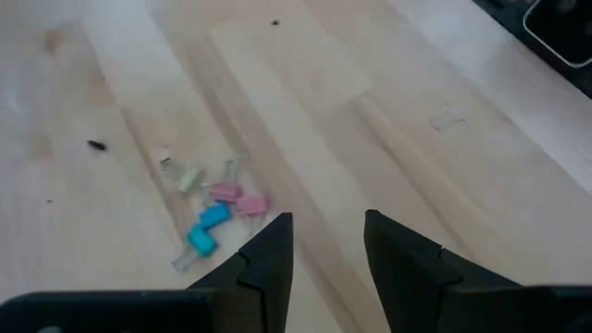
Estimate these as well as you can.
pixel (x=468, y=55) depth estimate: 0.179 metres
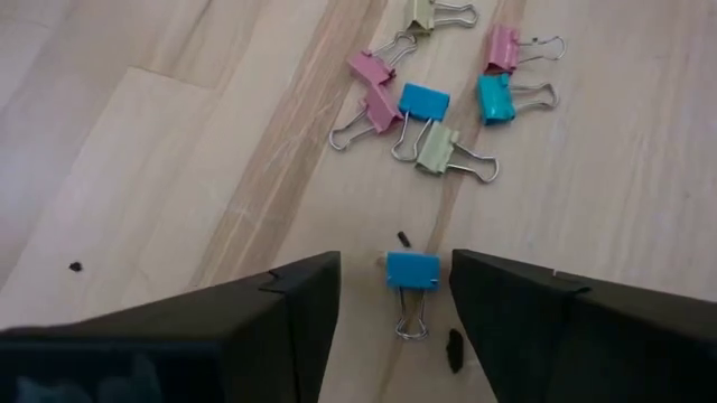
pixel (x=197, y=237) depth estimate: 0.106 metres
